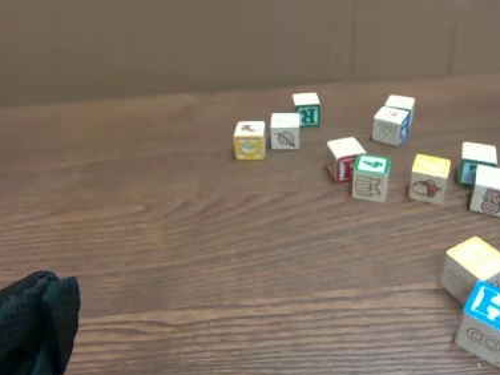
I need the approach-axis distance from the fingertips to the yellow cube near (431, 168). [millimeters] about 259 mm
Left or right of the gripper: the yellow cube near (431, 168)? right
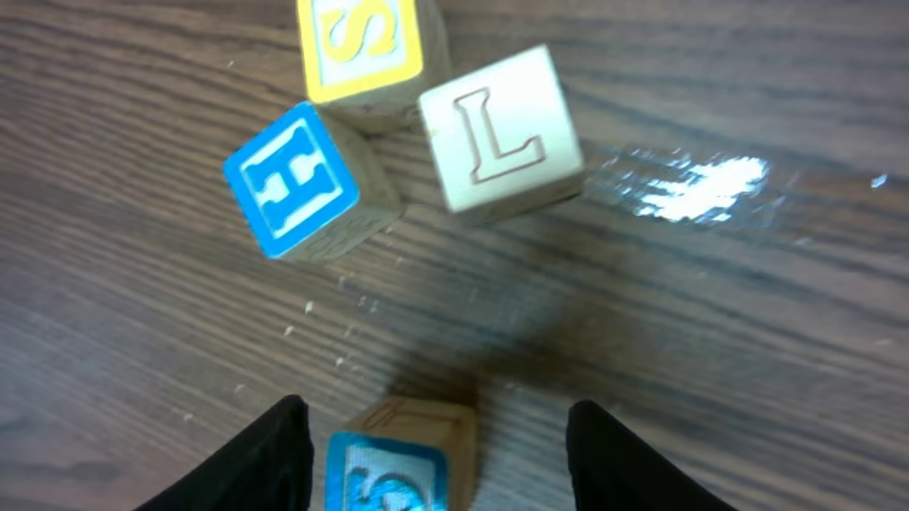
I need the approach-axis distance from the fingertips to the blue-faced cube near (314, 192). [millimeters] about 37 mm
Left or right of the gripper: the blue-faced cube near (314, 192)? left
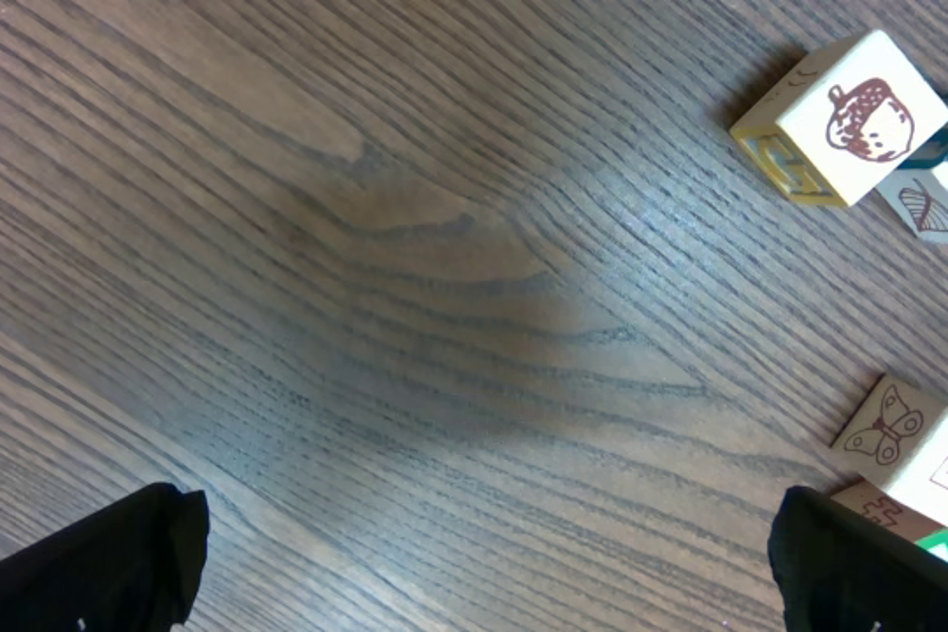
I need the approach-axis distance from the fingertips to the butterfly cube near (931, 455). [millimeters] about 55 mm
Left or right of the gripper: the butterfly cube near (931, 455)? right
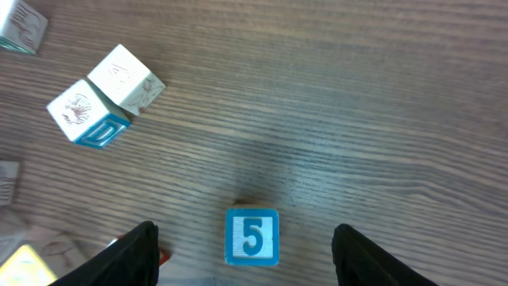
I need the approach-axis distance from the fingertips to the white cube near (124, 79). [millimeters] about 93 mm
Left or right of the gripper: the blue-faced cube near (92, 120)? left
